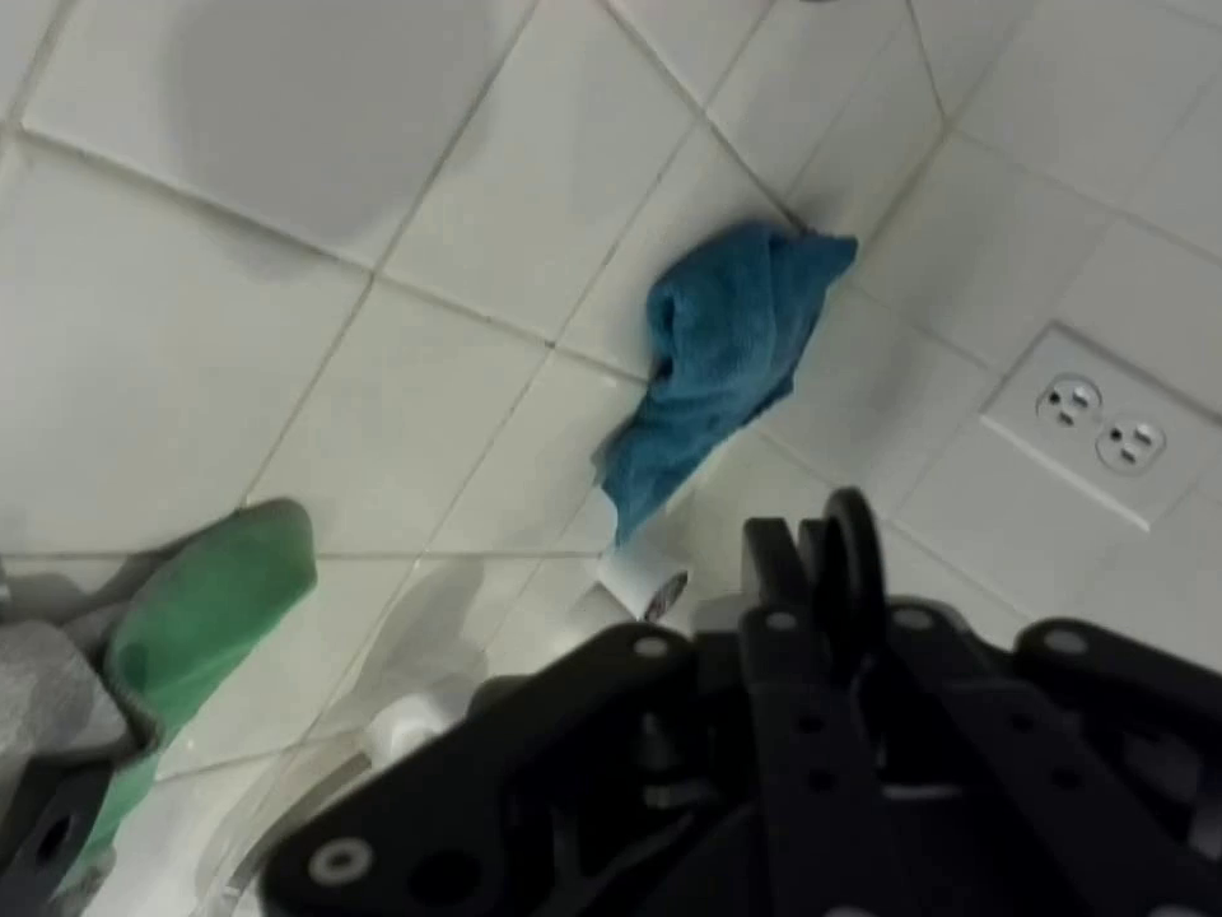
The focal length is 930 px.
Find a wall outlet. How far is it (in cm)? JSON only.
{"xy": [1087, 415], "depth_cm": 59.1}
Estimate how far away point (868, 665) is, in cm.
12.5
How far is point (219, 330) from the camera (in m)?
0.261
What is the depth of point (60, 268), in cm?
22.0
